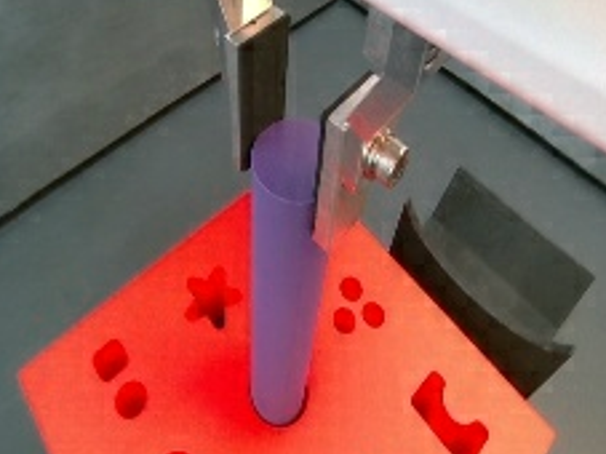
Work out how long the long purple cylinder is. Give it in centimeters. Answer in JSON.
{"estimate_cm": 13.6}
